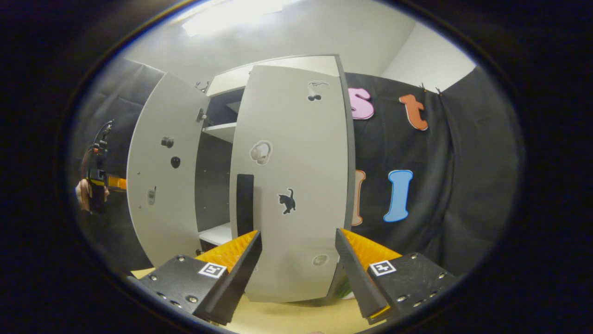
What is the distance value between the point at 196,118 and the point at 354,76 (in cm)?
88.5

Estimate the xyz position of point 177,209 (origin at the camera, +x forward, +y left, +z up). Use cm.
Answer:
(34.3, 38.2, -14.0)

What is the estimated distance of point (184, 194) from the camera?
1.249 feet

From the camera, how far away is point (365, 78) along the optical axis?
68.0 cm

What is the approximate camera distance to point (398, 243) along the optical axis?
61.7 cm

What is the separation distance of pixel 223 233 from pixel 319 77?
709mm

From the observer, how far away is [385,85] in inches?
25.88

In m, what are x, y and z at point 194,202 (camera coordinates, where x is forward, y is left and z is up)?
(0.426, 0.367, -0.131)

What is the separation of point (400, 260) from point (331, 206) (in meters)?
0.25

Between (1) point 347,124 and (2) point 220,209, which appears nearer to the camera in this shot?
(1) point 347,124

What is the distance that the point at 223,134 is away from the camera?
1.713 ft

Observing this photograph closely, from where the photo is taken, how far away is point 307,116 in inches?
12.04

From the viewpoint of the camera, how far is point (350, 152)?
12.82 inches

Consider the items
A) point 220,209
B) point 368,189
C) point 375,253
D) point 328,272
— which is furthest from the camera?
point 368,189

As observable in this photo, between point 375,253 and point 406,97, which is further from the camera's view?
point 406,97

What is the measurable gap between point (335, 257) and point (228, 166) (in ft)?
1.99

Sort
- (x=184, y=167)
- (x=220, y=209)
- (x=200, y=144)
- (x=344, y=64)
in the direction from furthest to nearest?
1. (x=344, y=64)
2. (x=220, y=209)
3. (x=200, y=144)
4. (x=184, y=167)

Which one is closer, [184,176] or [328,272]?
[328,272]

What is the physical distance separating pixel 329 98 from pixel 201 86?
111.9 centimetres

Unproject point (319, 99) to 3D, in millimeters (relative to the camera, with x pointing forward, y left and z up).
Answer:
(314, -54, 193)

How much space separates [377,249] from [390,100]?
0.91m

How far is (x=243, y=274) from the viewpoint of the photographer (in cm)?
7.9

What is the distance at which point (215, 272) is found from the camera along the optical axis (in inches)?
2.30
